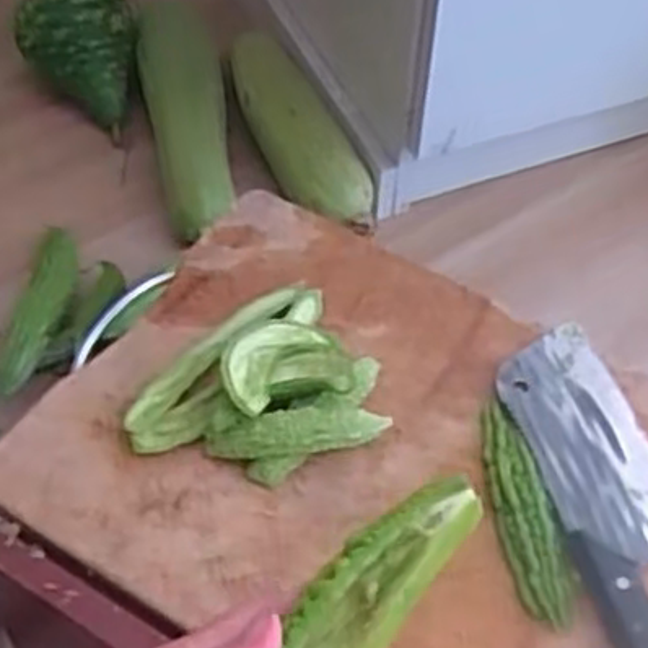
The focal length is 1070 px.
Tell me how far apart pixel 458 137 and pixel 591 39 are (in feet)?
0.511

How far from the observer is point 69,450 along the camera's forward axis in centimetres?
64.6

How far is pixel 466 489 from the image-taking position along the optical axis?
1.385ft

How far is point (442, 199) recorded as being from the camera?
108.5 cm

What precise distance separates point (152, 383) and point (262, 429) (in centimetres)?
8.1

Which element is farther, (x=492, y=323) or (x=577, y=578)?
(x=492, y=323)

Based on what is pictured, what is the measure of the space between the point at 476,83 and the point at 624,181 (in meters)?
0.237

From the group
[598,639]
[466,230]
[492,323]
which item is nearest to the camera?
[598,639]

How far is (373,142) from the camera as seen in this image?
1025 millimetres

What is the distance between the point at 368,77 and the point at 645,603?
102.3 centimetres

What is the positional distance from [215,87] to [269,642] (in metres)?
0.808

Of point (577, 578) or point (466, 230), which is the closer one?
point (577, 578)

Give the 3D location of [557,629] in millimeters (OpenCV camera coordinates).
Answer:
(126, 164, 586)

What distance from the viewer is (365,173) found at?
102.5 cm

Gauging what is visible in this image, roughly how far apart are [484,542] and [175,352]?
22.5cm

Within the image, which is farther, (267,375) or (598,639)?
(267,375)

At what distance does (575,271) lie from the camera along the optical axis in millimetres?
1039

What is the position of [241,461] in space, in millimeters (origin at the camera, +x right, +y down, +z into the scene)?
(-48, 80, 637)

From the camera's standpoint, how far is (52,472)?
63.7 centimetres

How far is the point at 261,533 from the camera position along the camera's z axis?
61.7 cm

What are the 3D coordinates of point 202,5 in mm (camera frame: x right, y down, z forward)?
(-140, -369, 1224)

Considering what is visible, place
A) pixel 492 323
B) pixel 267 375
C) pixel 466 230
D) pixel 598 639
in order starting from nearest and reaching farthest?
pixel 598 639 → pixel 267 375 → pixel 492 323 → pixel 466 230

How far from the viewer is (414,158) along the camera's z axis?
3.331ft
